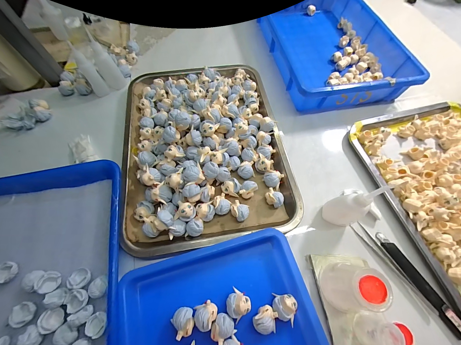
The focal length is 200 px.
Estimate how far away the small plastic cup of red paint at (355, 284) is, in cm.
23.1
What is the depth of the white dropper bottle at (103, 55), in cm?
37.6
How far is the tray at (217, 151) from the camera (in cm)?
33.2
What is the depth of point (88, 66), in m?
0.355
